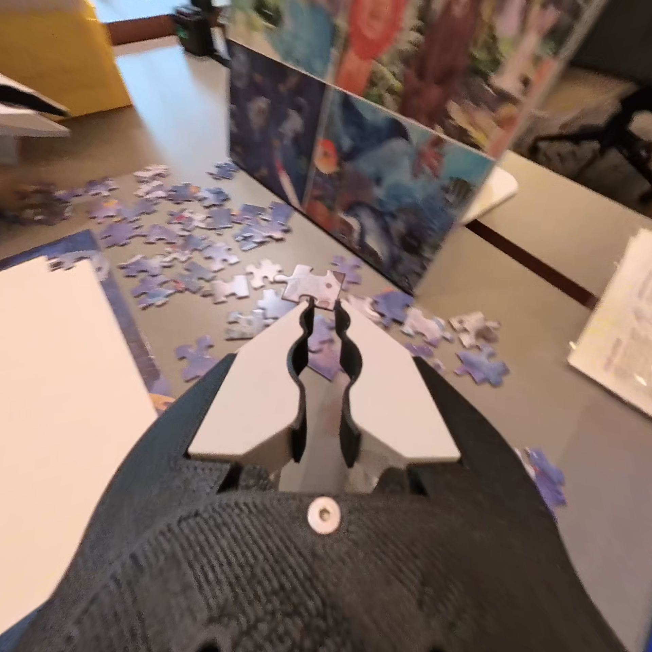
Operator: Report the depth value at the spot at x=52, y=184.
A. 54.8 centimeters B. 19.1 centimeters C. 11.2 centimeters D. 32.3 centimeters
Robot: D
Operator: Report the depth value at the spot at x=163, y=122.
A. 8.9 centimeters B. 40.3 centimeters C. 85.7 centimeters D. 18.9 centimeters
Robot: B
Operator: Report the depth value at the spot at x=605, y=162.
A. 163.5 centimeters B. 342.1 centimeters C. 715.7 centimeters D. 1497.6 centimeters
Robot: A
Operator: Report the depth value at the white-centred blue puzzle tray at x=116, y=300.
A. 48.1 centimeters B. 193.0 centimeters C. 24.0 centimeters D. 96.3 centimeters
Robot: C
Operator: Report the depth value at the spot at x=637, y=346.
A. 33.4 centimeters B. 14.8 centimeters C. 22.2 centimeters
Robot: C
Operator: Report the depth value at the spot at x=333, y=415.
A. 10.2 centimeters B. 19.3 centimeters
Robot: B
